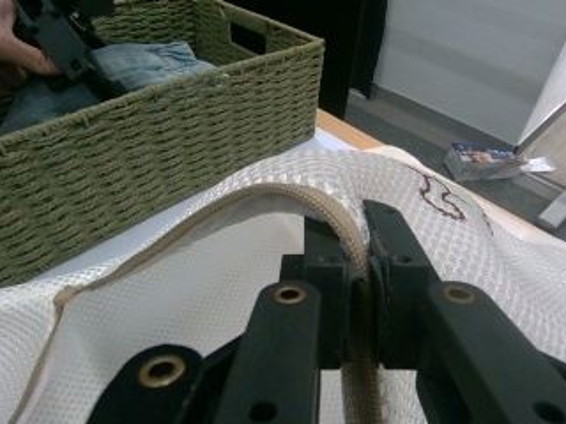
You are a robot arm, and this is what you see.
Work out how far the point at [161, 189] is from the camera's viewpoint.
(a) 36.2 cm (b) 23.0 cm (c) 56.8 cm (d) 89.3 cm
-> (a) 36.2 cm
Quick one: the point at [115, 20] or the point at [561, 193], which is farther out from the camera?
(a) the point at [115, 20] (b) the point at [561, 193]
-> (b) the point at [561, 193]
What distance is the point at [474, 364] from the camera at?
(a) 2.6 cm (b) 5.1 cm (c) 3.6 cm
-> (b) 5.1 cm
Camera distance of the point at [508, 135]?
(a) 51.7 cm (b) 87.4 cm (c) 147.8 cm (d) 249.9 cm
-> (c) 147.8 cm
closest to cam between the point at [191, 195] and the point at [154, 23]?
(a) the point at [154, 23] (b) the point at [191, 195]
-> (b) the point at [191, 195]
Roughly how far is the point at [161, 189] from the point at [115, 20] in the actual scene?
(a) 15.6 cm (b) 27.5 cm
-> (b) 27.5 cm
